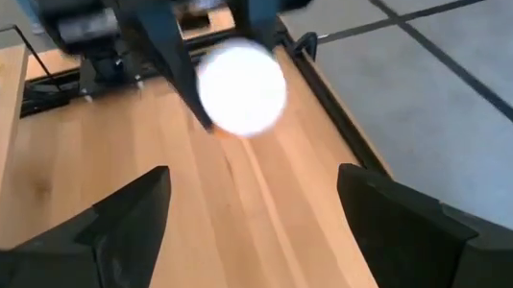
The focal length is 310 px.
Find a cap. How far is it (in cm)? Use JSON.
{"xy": [242, 86], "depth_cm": 16.0}
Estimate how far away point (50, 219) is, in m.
0.466
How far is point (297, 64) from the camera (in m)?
0.621
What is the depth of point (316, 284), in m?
0.378
